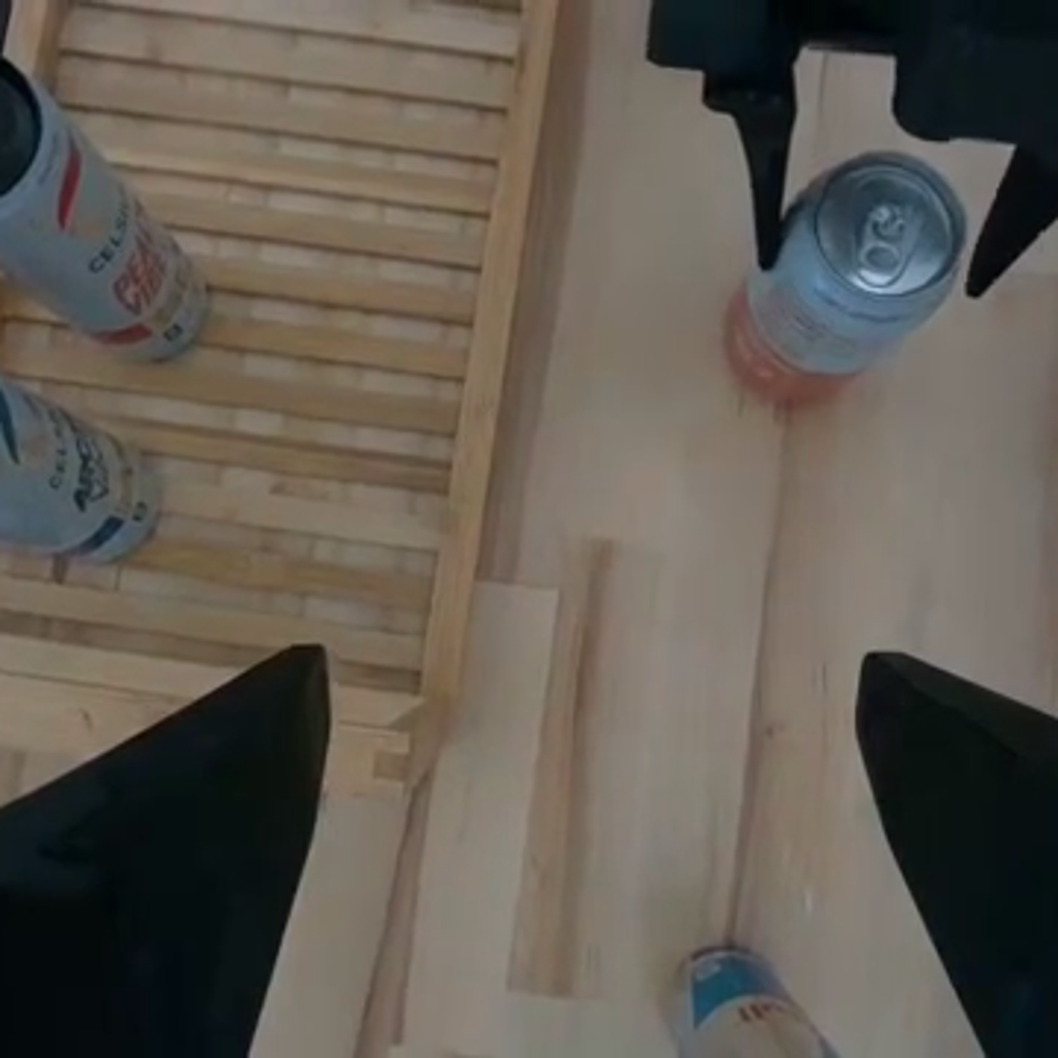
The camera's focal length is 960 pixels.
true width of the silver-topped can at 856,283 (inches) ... 2.4
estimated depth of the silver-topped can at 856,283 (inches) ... 12.9
